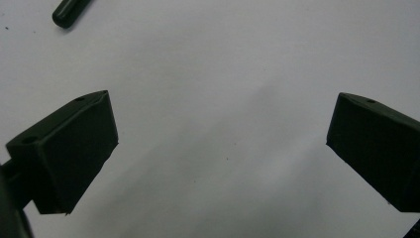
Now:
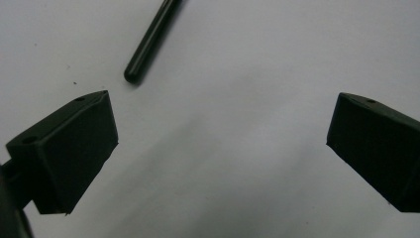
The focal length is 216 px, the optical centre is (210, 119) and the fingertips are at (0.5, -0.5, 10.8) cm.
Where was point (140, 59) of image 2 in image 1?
[70, 3]
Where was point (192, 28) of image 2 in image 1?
out of view
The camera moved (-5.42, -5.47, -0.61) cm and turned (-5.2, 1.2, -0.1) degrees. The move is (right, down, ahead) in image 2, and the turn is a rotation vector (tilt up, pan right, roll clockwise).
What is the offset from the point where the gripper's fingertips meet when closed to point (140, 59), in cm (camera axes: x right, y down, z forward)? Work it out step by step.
In image 1: (70, 3)
Lens distortion: small
With the camera's turn undone = (70, 3) rotated by (5.2, -1.2, 0.1) degrees = (56, -26)
Disparity in y = -26 − 59 = -85 px
Pixels from centre = -26 − 119 = -145 px
Depth = (focal length × move down − pixels from centre × move ahead) ÷ disparity = (216 × (-5.47) − (-145) × (-0.61)) ÷ (-85) = (-1181.52 − 88.45) ÷ (-85) = -1269.97 ÷ (-85) = 14.9 cm
Right of the camera = (x − centre x) × depth ÷ focal length = (140 − 210) × 14.9 ÷ 216 = -4.8 cm
Down from the camera = (y − centre y) × depth ÷ focal length = (59 − 119) × 14.9 ÷ 216 = -4.1 cm
Offset = (right, down, depth) − fingertips = (-4.8, -4.1, 14.9) − (0.5, -0.5, 10.8) = (-5.3, -3.6, 4.1) cm
Between the fingers? no
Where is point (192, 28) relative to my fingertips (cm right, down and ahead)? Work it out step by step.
In image 1: out of view, so can't triangulate
Depth by eye ≈ 16.4 cm
Right of the camera = (x − centre x) × depth ÷ focal length = (192 − 210) × 16.4 ÷ 216 = -1.4 cm
Down from the camera = (y − centre y) × depth ÷ focal length = (28 − 119) × 16.4 ÷ 216 = -6.9 cm
Offset = (right, down, depth) − fingertips = (-1.4, -6.9, 16.4) − (0.5, -0.5, 10.8) = (-1.9, -6.4, 5.6) cm
Between the fingers? no
